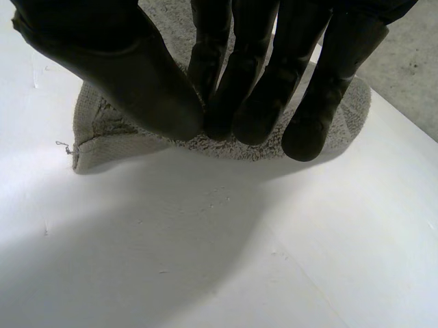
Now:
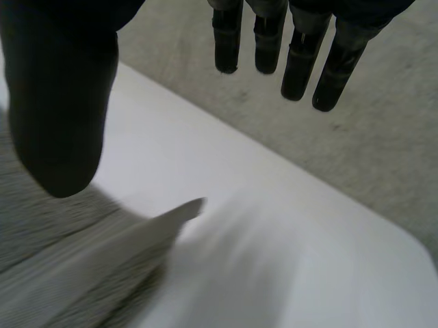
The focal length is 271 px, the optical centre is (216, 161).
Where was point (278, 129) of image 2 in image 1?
out of view
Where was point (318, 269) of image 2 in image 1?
out of view
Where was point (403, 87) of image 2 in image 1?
out of view
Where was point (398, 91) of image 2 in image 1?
out of view
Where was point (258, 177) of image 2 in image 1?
[427, 162]
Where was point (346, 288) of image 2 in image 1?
out of view
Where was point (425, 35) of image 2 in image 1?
out of view
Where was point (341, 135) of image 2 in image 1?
out of view
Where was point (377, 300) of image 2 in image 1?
out of view
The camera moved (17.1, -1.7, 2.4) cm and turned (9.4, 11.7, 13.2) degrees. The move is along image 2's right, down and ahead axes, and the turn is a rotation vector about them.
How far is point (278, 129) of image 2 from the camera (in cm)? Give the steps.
Same point in image 1: out of view, so can't triangulate
Estimated depth ≈ 57.1 cm
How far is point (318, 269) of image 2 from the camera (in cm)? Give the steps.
Same point in image 1: out of view, so can't triangulate
Estimated depth ≈ 29.2 cm
